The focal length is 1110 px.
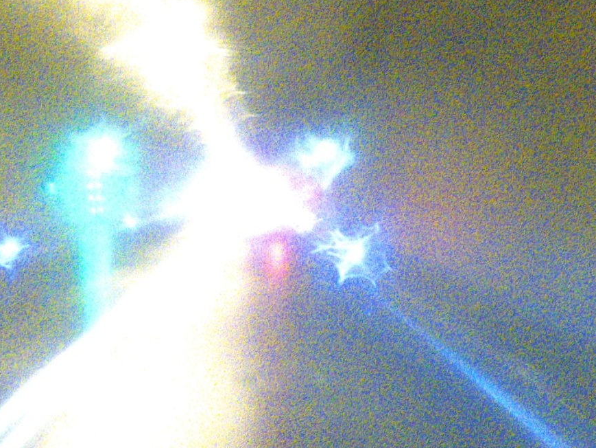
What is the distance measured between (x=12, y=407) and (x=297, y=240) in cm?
2904

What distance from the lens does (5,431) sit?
7.15 m

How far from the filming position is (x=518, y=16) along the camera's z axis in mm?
14348

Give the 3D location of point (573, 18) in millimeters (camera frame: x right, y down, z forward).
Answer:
(3095, -2203, 12444)

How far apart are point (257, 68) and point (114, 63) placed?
167 inches

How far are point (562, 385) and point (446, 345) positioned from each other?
3181 mm

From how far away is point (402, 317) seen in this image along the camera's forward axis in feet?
45.9

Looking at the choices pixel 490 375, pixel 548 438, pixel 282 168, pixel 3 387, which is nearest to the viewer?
pixel 548 438

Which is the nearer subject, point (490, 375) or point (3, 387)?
point (3, 387)

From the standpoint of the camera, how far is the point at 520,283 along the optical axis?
1396 centimetres

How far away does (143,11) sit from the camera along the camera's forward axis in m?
22.3

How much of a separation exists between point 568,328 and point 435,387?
2.81 meters

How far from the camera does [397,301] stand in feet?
50.2

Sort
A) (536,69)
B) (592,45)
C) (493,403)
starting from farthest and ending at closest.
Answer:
1. (536,69)
2. (592,45)
3. (493,403)

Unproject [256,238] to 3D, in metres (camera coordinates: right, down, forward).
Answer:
(-1.38, 0.43, 36.46)

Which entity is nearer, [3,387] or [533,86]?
[3,387]

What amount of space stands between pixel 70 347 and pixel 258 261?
25999mm

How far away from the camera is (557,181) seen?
1336 centimetres

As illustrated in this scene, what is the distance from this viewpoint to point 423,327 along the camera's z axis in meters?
12.6

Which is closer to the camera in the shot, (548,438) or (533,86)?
(548,438)

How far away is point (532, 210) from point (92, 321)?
6.31m

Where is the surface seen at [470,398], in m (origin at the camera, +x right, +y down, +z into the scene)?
(1.29, 1.23, 8.31)

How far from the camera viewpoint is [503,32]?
14785 mm
